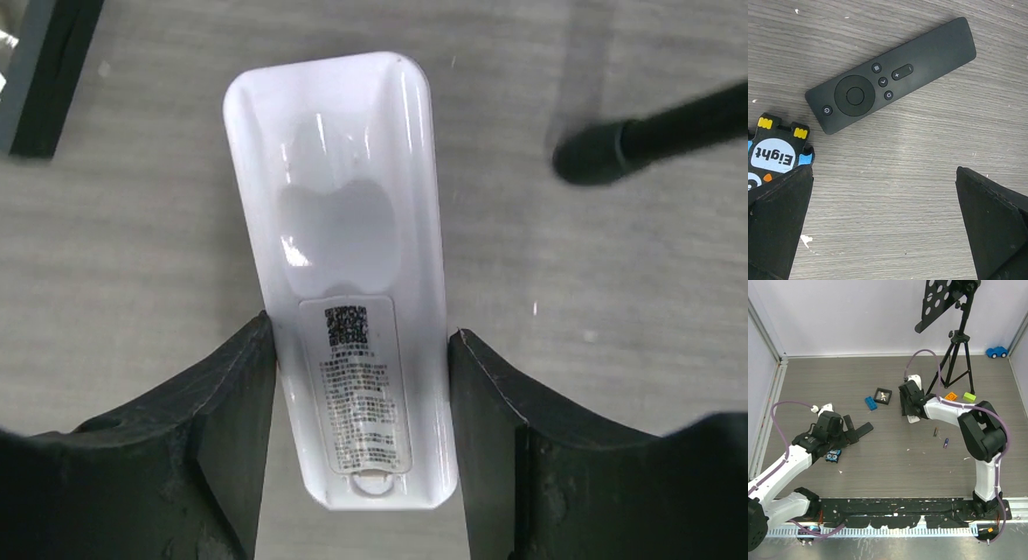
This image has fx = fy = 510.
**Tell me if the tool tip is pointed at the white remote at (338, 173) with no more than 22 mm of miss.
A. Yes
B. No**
B.

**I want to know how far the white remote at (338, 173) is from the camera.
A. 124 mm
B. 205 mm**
A.

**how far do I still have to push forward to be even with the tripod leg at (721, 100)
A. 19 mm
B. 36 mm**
A.

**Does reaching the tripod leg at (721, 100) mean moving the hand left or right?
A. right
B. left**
A.

